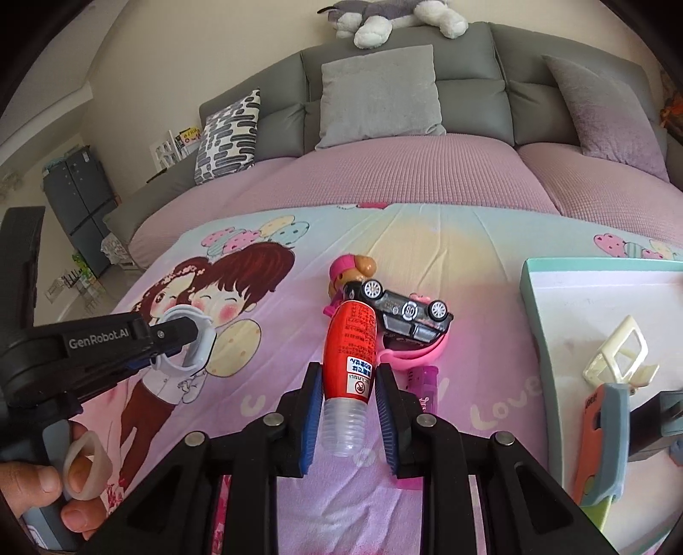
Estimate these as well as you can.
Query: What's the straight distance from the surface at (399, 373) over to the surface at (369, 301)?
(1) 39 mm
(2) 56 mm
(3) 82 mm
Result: 2
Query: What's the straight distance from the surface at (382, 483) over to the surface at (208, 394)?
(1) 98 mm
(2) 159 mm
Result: 2
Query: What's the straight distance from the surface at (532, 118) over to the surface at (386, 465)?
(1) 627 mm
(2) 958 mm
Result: 2
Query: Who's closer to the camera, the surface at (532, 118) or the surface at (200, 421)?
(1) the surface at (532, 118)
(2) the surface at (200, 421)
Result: 2
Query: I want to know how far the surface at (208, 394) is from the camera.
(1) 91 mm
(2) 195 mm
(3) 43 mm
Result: 2
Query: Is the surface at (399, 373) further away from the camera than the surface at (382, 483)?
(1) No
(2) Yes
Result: 2
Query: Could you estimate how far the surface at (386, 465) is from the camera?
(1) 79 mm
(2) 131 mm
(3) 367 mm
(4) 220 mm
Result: 2
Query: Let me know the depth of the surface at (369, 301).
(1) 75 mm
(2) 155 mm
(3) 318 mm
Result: 2
